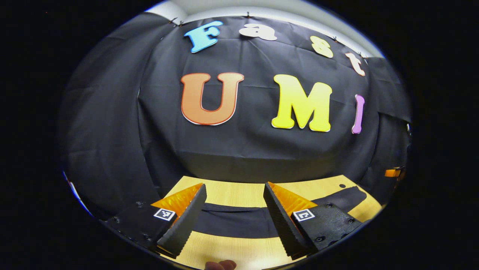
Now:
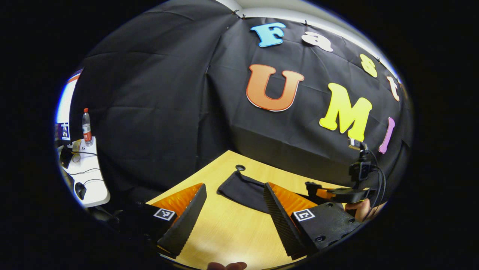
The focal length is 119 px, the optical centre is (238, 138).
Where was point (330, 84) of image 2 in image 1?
[276, 77]
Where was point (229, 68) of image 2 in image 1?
[160, 85]
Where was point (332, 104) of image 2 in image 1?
[283, 99]
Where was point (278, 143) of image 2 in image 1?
[231, 159]
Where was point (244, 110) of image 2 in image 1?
[184, 131]
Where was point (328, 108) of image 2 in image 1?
[278, 105]
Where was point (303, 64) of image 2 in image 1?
[241, 61]
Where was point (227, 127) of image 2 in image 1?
[172, 152]
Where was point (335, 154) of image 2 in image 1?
[302, 153]
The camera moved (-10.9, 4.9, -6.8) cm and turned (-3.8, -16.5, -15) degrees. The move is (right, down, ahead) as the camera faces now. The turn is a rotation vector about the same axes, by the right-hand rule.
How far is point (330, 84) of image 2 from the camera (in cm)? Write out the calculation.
Match in image 1: (276, 77)
Lens distortion: too large to triangulate
Depth ≈ 41.8 cm
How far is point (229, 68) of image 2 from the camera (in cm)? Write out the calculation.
Match in image 1: (160, 85)
Lens distortion: too large to triangulate
Depth ≈ 58.6 cm
